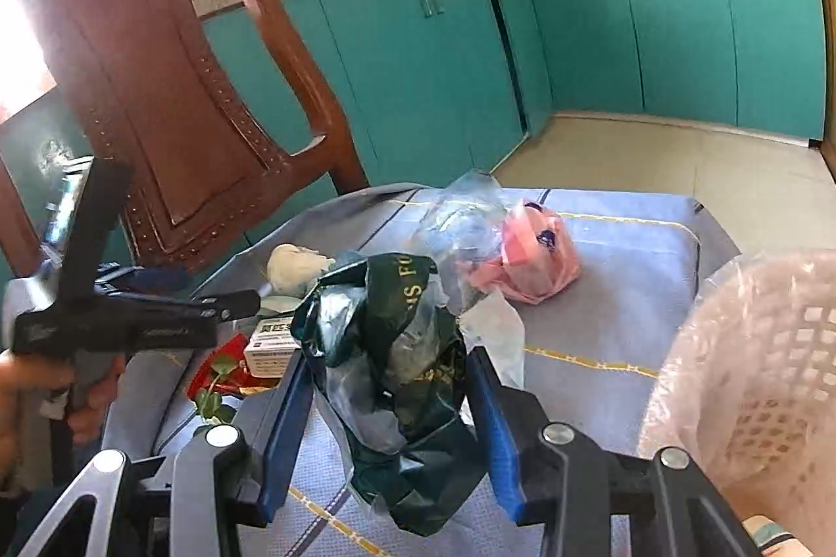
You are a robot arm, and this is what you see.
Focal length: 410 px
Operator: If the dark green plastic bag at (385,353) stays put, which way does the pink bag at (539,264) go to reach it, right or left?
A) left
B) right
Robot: A
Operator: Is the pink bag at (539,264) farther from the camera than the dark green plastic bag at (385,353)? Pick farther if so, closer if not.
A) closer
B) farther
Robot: B
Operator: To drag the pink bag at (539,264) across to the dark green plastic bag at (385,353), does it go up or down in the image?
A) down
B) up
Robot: A
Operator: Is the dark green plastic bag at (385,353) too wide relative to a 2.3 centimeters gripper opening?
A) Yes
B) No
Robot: A
